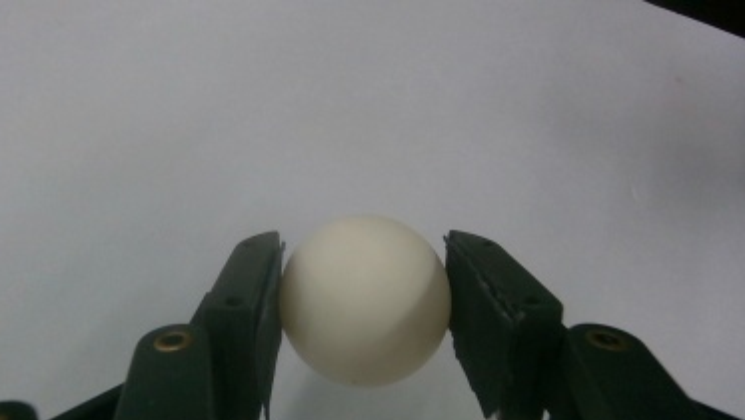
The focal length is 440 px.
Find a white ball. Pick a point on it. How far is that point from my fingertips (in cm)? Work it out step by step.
Where the fingertips would meet: pixel (358, 269), depth ≈ 11.4 cm
White ball: pixel (364, 301), depth ≈ 7.7 cm
Ahead = object depth - fingertip depth = 7.7 - 11.4 = -3.7 cm
Right of the fingertips ≈ -0.2 cm
Down from the fingertips ≈ 0.3 cm
Distance = √(ahead² + right² + down²) = √((-3.7)² + (-0.2)² + 0.3²) = 3.7 cm
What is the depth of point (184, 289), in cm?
16.5
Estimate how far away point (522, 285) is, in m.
0.075
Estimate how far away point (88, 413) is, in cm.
6.4
